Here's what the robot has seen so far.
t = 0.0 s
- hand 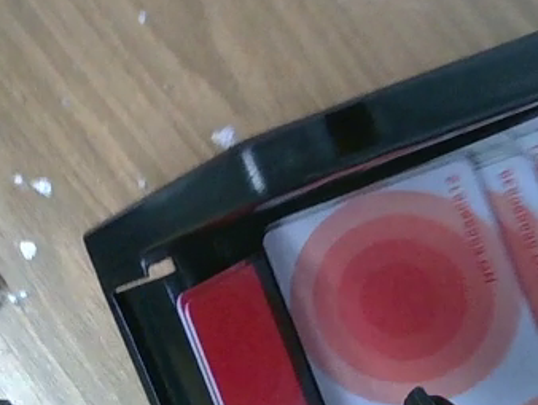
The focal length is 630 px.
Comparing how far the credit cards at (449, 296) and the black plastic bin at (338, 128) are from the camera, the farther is the credit cards.
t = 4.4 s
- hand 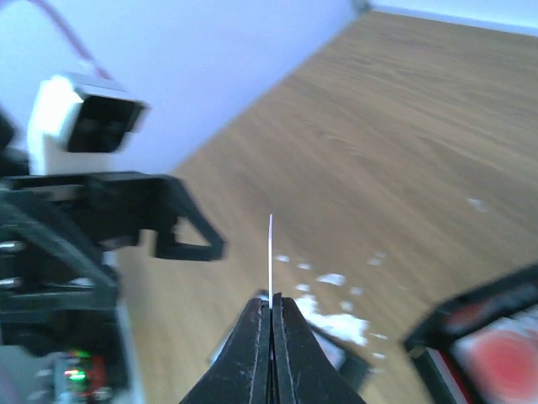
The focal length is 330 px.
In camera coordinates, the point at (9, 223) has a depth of sixteen centimetres.
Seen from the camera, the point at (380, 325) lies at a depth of thirty-three centimetres.
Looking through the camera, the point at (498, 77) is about forty-three centimetres away.
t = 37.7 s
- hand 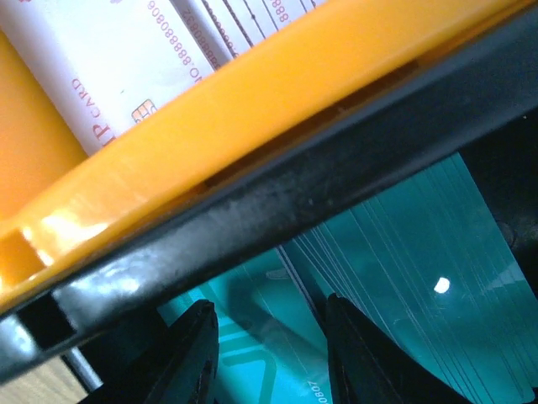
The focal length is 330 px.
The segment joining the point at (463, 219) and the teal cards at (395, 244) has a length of two centimetres.
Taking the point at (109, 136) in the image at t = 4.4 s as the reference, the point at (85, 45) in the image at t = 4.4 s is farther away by thirty-two centimetres.
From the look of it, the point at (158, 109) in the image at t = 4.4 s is sixty-three centimetres from the camera.
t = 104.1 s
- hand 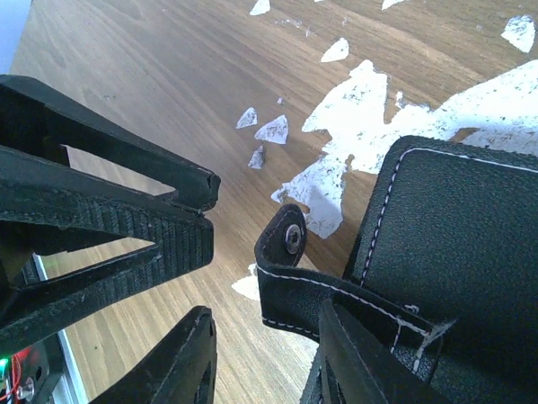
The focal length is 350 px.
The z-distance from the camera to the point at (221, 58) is seventeen centimetres.
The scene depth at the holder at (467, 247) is eight centimetres.
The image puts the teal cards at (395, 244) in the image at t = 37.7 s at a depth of ten centimetres.
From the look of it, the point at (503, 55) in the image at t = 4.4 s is forty-five centimetres from the camera.
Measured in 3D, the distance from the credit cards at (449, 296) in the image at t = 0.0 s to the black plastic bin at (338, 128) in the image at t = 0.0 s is eight centimetres.
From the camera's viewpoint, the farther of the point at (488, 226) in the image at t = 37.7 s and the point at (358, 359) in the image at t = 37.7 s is the point at (488, 226) in the image at t = 37.7 s.
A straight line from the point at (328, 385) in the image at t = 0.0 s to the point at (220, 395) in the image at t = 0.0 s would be five centimetres long.
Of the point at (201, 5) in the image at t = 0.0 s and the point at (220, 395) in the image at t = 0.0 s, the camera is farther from the point at (201, 5) in the image at t = 0.0 s.
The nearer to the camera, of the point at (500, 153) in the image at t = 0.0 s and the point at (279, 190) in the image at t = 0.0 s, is the point at (279, 190) in the image at t = 0.0 s.
